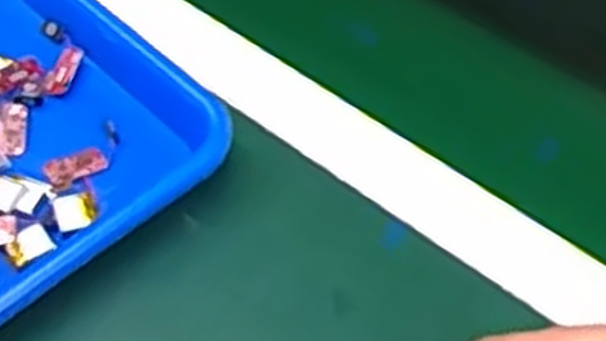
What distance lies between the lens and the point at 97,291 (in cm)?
49.0

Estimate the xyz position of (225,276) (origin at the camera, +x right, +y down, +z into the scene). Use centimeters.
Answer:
(-3.6, 4.9, 50.7)

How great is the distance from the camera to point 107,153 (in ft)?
1.77

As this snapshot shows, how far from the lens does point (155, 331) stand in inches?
19.09

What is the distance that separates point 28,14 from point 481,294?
0.973 ft

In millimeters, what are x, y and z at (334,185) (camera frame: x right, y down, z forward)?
(15, 7, 537)

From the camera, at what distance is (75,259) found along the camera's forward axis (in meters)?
0.48

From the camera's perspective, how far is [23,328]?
1.550 ft

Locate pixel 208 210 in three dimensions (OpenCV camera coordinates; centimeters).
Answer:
(-4.6, 1.9, 52.6)

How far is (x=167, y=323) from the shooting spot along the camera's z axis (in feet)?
1.60

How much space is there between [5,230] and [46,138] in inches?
2.42

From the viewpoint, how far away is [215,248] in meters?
0.52

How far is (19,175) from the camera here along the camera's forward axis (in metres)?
0.53

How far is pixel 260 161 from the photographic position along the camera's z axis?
21.34 inches
